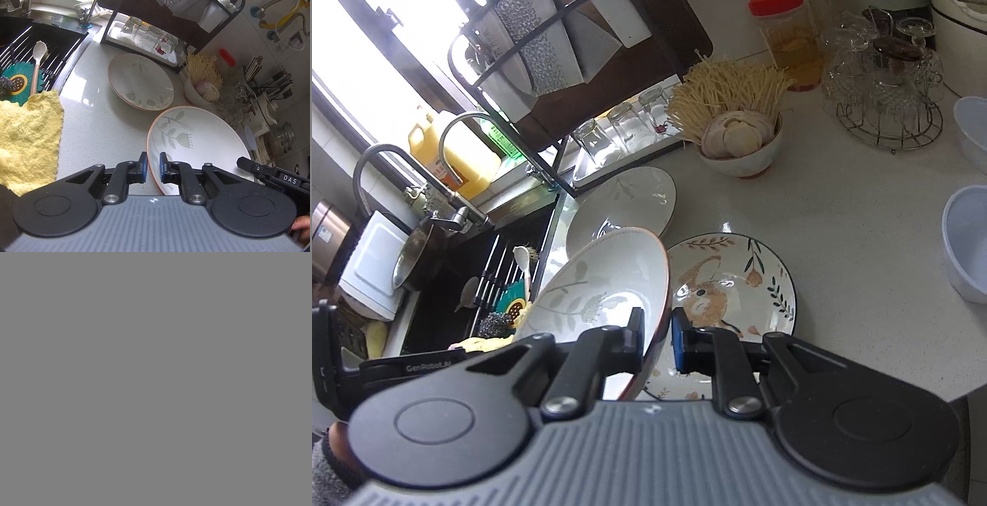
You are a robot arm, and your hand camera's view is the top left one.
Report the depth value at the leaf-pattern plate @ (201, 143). 22.2 centimetres
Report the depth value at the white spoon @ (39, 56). 29.5 centimetres
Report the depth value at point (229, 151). 21.9 centimetres
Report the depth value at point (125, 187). 7.0 centimetres
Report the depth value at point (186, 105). 45.2 centimetres
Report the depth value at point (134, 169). 10.1 centimetres
